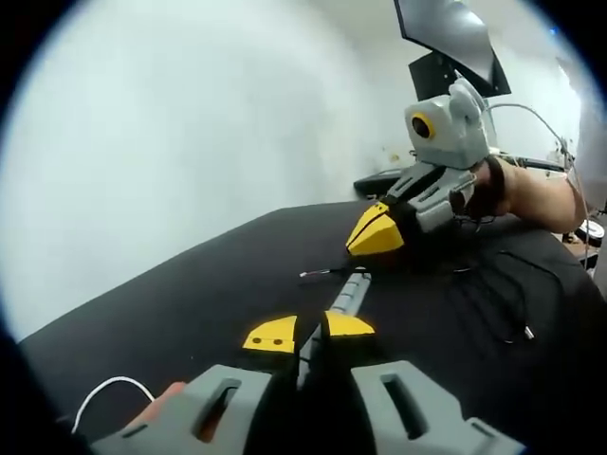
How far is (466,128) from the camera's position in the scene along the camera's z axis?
0.113 meters

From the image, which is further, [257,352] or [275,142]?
[275,142]

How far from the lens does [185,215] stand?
0.426m

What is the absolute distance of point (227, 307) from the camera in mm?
175

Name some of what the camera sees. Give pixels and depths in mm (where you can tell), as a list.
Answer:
- black table (189, 294): 211 mm
- white wire (118, 379)
- grey ribbed cable (349, 296)
- monitor (453, 33)

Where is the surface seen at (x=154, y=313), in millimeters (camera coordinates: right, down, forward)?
(-183, 102, 171)

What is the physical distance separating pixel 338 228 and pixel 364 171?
1198 mm

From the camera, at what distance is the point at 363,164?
1.399m

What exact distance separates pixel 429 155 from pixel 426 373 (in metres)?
0.190

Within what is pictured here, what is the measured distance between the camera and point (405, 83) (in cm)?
157.3

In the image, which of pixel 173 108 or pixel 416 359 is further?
pixel 173 108

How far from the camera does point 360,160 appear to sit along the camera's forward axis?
1349 mm

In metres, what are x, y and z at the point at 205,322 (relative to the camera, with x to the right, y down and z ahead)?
(-0.094, 0.087, 0.153)

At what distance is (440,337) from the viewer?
8.9cm

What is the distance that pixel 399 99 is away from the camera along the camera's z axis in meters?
1.669

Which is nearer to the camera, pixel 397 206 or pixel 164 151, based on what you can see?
pixel 397 206

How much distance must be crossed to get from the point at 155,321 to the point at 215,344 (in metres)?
0.101

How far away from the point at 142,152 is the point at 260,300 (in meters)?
0.430
